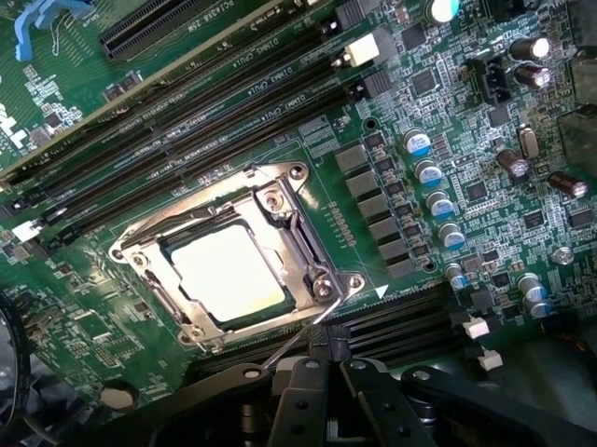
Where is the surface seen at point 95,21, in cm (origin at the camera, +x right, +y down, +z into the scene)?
(-7.0, -7.2, 12.6)

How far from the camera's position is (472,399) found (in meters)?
0.09

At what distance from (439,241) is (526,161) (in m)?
0.04

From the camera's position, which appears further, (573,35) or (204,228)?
(204,228)

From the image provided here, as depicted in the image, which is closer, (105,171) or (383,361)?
(105,171)

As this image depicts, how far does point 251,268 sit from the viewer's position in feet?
0.52

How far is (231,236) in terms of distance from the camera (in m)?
0.15

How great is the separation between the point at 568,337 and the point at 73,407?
300 millimetres

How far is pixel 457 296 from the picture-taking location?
16.0 cm

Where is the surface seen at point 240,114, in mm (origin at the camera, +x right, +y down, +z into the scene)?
(-21, -42, 134)

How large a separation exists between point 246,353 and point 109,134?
0.12 meters

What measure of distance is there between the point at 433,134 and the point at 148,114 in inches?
4.15

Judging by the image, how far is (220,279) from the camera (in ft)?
0.53

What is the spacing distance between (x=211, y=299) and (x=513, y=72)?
0.482 ft

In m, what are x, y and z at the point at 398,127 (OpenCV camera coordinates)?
(0.036, -0.036, 0.132)

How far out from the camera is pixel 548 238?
0.15 meters

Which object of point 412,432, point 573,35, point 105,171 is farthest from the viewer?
point 105,171

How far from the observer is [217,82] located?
0.13 meters

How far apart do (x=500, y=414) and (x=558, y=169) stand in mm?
97

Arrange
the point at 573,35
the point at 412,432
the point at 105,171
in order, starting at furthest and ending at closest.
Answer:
the point at 105,171
the point at 573,35
the point at 412,432

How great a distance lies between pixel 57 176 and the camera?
0.501ft

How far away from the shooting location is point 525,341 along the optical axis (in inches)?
6.73

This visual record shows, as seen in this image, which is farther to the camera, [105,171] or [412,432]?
[105,171]
